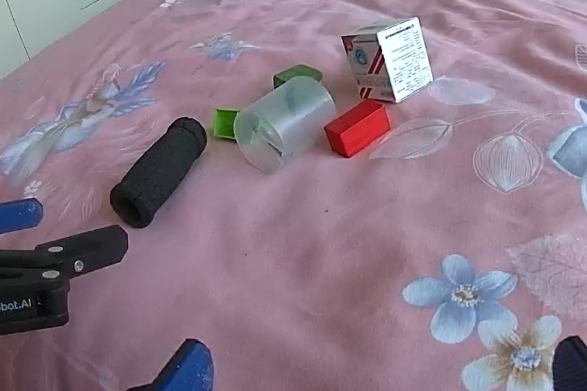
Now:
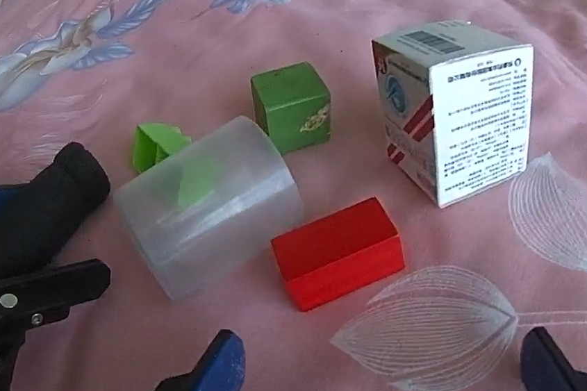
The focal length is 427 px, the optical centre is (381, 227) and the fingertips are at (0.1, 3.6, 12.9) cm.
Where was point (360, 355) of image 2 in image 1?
[385, 156]
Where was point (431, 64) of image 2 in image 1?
[376, 32]
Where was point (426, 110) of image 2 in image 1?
[378, 55]
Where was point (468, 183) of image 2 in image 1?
[407, 88]
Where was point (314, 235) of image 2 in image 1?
[345, 118]
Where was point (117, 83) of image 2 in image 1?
[160, 114]
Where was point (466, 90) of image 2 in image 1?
[395, 41]
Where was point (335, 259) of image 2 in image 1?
[359, 121]
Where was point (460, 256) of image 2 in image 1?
[415, 115]
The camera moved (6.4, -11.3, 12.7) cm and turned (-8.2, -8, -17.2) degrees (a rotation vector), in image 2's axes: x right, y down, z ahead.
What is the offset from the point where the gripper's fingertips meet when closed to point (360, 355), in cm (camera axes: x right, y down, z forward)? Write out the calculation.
In image 1: (385, 156)
Lens distortion: small
Without the rotation = (385, 156) rotated by (8.2, 8, 17.2) degrees = (477, 104)
Parallax in y = 104 − 355 = -251 px
Pixels from centre = 104 − 227 = -123 px
Depth = (focal length × move down − pixels from centre × move ahead) ÷ parallax = (427 × (-11.3) − (-123) × 12.7) ÷ (-251) = (-4825.1 − (-1562.1)) ÷ (-251) = -3263 ÷ (-251) = 13.0 cm
Right of the camera = (x − centre x) × depth ÷ focal length = (360 − 381) × 13.0 ÷ 427 = -0.6 cm
Down from the camera = (y − centre y) × depth ÷ focal length = (355 − 227) × 13.0 ÷ 427 = 3.9 cm
From the fingertips = (right, down, depth) − fingertips = (-0.6, 3.9, 13.0) − (0.1, 3.6, 12.9) = (-0.7, 0.3, 0.1) cm
Between the fingers? yes
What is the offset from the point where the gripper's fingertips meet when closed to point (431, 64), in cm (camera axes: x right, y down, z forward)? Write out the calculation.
In image 1: (376, 32)
Lens distortion: too large to triangulate
Depth by eye ≈ 12.2 cm
Right of the camera ≈ 1.5 cm
Down from the camera ≈ -4.9 cm
From the fingertips = (right, down, depth) − fingertips = (1.5, -4.9, 12.2) − (0.1, 3.6, 12.9) = (1.4, -8.5, -0.7) cm
Between the fingers? no
